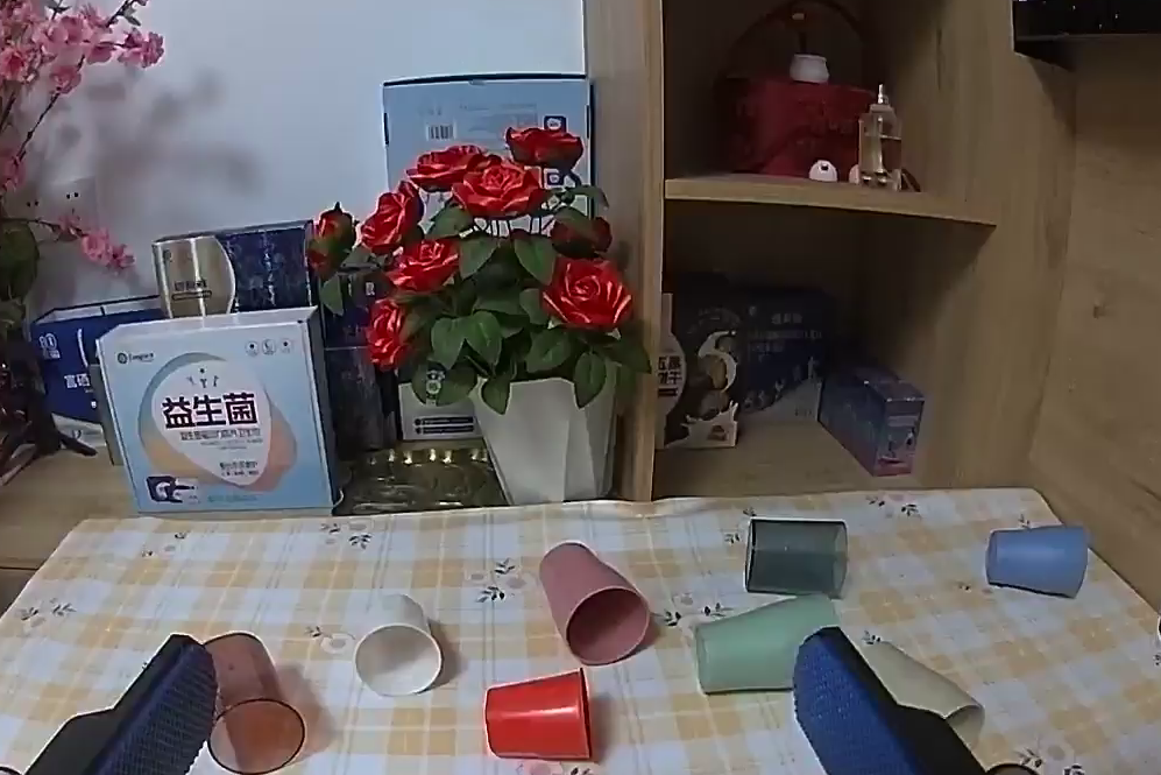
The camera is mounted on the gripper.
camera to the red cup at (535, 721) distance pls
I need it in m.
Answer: 0.444
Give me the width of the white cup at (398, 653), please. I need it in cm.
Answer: 6.3
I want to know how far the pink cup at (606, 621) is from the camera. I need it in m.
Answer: 0.591
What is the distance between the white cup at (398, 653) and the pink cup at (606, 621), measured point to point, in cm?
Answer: 17.9
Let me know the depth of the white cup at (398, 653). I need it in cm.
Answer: 52.9
